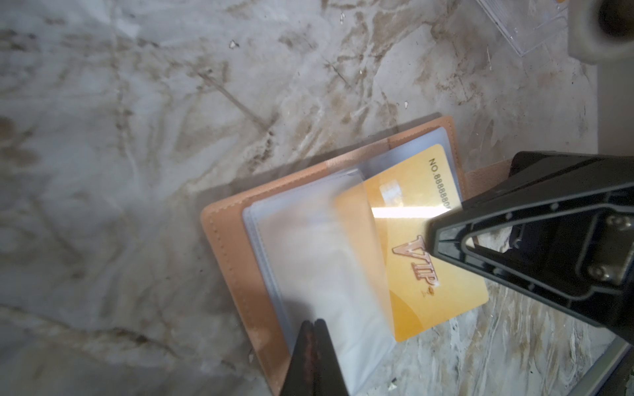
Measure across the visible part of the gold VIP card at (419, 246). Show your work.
True size ≈ 8.0 cm
Endpoints: (385, 170), (452, 317)
Apparent size = √((452 - 385)² + (317 - 170)²) = 162 px
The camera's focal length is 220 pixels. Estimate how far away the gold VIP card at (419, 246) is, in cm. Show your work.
Depth = focal length × true size / apparent size = 220 × 8.0 / 162 = 10.9 cm
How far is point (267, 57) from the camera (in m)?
0.101
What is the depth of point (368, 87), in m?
0.126
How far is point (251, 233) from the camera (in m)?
0.090
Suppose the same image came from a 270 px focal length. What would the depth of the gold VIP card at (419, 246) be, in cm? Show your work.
Depth = focal length × true size / apparent size = 270 × 8.0 / 162 = 13.3 cm
